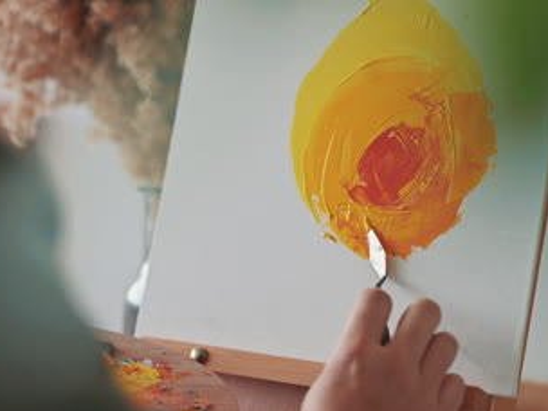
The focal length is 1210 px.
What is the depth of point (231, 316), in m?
1.013
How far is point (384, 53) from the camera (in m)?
0.990
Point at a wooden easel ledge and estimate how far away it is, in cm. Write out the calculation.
Pixel: (289, 370)
Endpoints: (145, 337), (491, 402)
Apparent span = sqrt((491 - 145)^2 + (402 - 337)^2) = 352 px
Real span ≈ 29.0 cm
Depth = focal length * real span / apparent span = 1210 * 29.0 / 352 = 99.7 cm
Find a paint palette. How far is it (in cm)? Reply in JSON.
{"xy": [173, 392], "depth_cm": 75.6}
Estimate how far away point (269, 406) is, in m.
1.012
